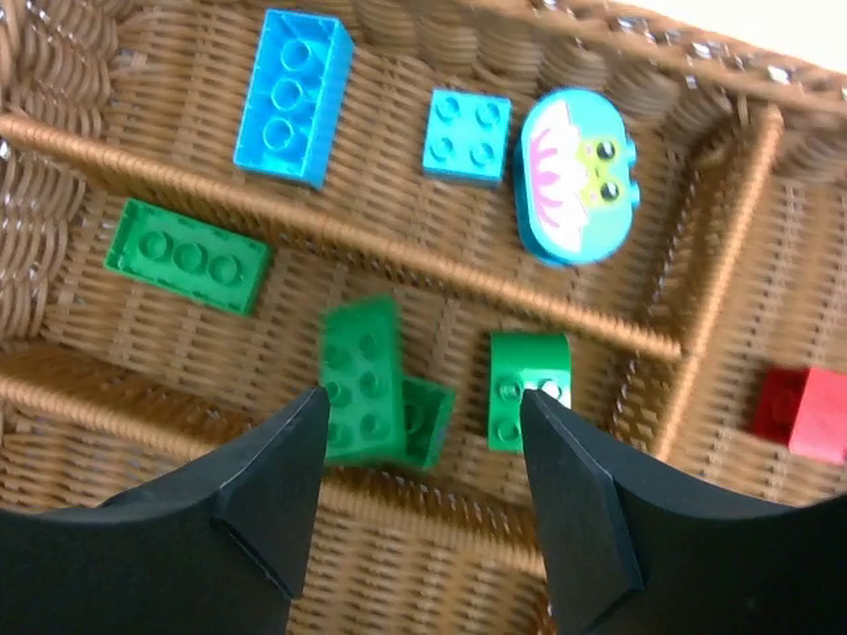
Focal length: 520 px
Tapping the green brick at column 360, row 369 on its right side as the camera sees it: will that move the green brick at column 360, row 369 away from the red lego at column 801, row 416? yes
Counting pixel columns from the left edge, does the wicker tray at column 127, row 377 come after the middle column? no
To have a horizontal scan of the image reach the green brick at column 360, row 369 before the green lego at column 204, row 263, should it begin at the left or right edge? right
Would pushing the green lego at column 204, row 263 to the right, as seen from the camera, move it toward the red lego at column 801, row 416? yes
